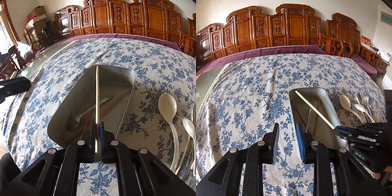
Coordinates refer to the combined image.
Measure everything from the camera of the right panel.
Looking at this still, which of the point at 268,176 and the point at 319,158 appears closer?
the point at 319,158

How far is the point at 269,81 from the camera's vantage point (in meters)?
0.392

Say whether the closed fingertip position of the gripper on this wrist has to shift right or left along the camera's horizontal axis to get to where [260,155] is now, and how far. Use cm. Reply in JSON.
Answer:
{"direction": "left", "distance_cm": 2.0}

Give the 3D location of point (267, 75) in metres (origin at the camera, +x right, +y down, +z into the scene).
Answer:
(-0.125, -0.108, 0.423)

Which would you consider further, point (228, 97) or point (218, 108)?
point (228, 97)

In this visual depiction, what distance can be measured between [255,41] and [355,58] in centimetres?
135.7

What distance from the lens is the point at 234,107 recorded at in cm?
29.4

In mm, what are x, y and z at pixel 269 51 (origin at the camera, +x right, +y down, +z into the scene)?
(-272, -532, 932)

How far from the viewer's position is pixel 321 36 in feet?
3.338

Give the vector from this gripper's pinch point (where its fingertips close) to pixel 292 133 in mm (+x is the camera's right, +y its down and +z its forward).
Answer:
(5, 58, 119)

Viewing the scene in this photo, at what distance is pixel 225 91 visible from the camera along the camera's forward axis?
347 mm

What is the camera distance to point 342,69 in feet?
1.709

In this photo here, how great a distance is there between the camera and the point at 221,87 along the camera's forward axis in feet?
1.182

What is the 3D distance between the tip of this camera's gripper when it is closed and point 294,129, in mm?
135

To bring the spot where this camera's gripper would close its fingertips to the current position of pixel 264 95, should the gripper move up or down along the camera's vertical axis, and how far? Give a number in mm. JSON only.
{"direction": "up", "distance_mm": 52}

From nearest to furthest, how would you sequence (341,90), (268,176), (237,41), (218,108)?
(268,176) < (218,108) < (341,90) < (237,41)

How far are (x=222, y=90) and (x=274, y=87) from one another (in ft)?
0.888

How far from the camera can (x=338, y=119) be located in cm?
22.1

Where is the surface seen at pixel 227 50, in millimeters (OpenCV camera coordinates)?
(-940, -699, 946)

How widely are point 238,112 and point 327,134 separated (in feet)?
0.991

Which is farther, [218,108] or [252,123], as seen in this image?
[218,108]

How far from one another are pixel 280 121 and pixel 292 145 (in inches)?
3.23

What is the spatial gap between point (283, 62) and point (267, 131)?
40.2 cm

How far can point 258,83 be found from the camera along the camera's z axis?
0.385 m

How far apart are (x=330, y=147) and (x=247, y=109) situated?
29.3cm

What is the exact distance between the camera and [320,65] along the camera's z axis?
1.694 ft

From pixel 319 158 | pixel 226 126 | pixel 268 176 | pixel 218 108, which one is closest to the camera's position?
pixel 319 158
